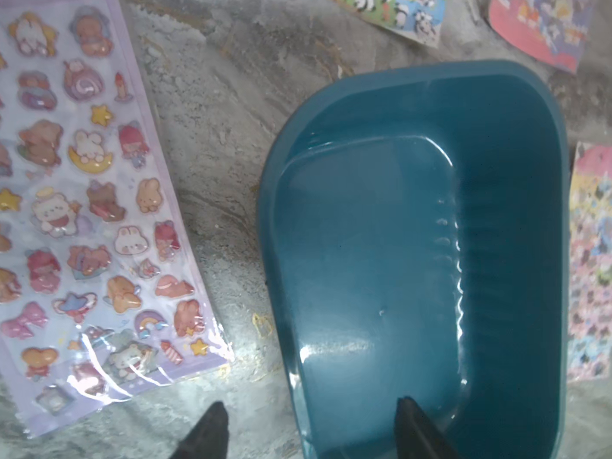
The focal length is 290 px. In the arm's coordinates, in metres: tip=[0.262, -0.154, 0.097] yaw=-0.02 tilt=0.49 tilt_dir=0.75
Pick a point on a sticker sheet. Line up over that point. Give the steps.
Sticker sheet: pixel (39, 188)
Where the gripper would land: (261, 319)
Gap right in the image ≈ -0.097 m
Gap up in the image ≈ 0.070 m
Image right, in the arm's axes = (cos(yaw), sin(yaw)) = (cos(-0.02), sin(-0.02)) = (1.000, -0.020)
Image up, in the arm's axes = (-sin(yaw), cos(yaw)) = (0.020, 1.000)
Move = gap right × image right + gap up × image up = -0.097 × (1.000, -0.020) + 0.070 × (0.020, 1.000) = (-0.096, 0.072) m
Goal = tip + move = (0.262, -0.154) + (-0.096, 0.072) = (0.166, -0.082) m
Distance to move = √((-0.096)² + 0.072²) = 0.120 m
Lined up before the move (within 0.02 m)? 0.120 ≥ 0.02, so no
